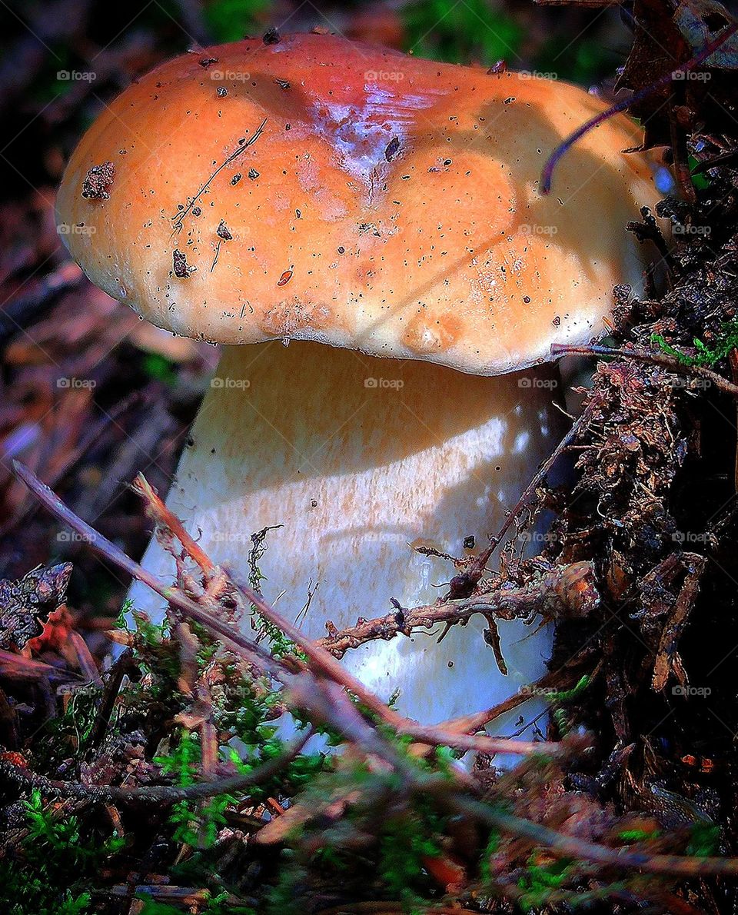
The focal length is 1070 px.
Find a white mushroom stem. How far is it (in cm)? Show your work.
Position in the image: (369, 500)
Endpoints: (215, 379), (548, 646)
Apparent size = sqrt((548 - 215)**2 + (646 - 379)**2) = 427 px
Actual size ~ 7.9 cm
Depth = focal length * actual size / apparent size = 1070 * 7.9 / 427 = 19.8 cm
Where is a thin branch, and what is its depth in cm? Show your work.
Position in the image: (483, 603)
Endpoints: (317, 642), (593, 582)
Apparent size = sqrt((593 - 317)**2 + (642 - 582)**2) = 282 px
Actual size ~ 4.3 cm
Depth = focal length * actual size / apparent size = 1070 * 4.3 / 282 = 16.3 cm
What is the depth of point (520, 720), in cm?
17.9
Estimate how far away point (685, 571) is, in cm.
16.2
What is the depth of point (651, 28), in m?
0.169
